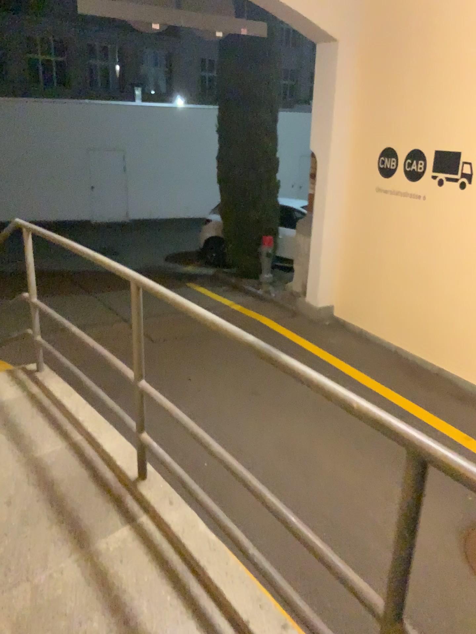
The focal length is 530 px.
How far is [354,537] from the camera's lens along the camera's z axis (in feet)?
10.6

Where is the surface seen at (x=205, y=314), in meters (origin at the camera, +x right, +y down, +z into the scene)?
(-0.09, 0.01, 1.59)

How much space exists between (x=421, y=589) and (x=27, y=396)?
249 cm

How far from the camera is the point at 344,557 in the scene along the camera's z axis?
3041 millimetres

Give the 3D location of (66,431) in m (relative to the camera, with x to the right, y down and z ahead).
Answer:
(-0.86, 0.61, 2.68)

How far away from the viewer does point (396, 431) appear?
1035mm

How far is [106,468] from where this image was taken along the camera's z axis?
7.87 feet

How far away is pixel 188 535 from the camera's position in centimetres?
204

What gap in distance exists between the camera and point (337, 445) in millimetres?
4176

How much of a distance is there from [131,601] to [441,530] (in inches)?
97.5

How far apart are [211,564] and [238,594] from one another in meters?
0.16

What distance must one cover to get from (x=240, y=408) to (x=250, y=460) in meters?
0.75

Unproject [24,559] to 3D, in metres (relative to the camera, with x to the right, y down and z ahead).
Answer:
(-0.76, 0.89, 1.90)

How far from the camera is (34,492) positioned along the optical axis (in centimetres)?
223

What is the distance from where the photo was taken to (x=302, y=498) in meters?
3.63

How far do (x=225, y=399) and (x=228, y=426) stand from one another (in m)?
0.42

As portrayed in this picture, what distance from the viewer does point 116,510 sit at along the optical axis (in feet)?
7.05
